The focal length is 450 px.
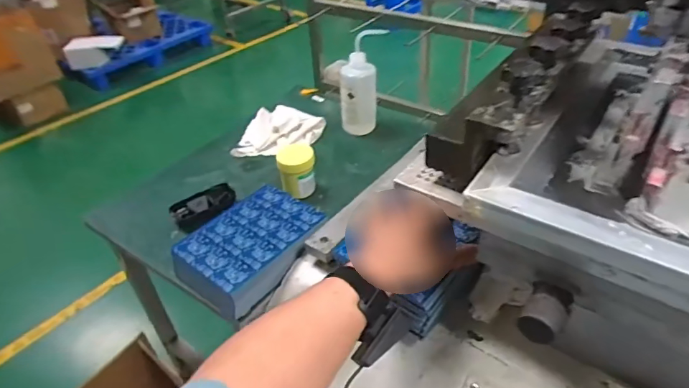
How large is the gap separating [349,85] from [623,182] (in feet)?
1.889

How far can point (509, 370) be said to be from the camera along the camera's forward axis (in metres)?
0.520

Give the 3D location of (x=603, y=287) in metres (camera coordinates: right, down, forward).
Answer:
(0.230, 0.083, 0.404)

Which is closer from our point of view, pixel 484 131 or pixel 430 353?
pixel 484 131

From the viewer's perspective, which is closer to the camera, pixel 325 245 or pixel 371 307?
pixel 371 307

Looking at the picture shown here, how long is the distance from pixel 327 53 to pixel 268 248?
47.79 inches

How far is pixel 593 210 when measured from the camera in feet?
1.339

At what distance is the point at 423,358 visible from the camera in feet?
1.850

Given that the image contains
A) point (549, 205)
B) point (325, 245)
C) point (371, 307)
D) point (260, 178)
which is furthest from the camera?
point (260, 178)

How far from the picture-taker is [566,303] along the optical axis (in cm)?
41.3

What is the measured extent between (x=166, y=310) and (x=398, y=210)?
64.1 cm

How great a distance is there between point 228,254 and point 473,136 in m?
0.387

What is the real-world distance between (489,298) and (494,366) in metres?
0.083

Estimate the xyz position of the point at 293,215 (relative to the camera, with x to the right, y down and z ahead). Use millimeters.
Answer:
(-79, 34, 697)

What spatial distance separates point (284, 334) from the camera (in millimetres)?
380

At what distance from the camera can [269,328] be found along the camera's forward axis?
378mm

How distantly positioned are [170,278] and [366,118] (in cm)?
49.9

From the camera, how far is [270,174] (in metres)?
0.881

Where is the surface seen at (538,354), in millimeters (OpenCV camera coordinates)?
(221, 182, 516)

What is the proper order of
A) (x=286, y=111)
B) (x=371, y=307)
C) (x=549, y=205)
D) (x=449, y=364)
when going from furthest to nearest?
1. (x=286, y=111)
2. (x=449, y=364)
3. (x=371, y=307)
4. (x=549, y=205)

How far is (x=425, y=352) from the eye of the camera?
0.561 metres

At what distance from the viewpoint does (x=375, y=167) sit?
2.885 ft
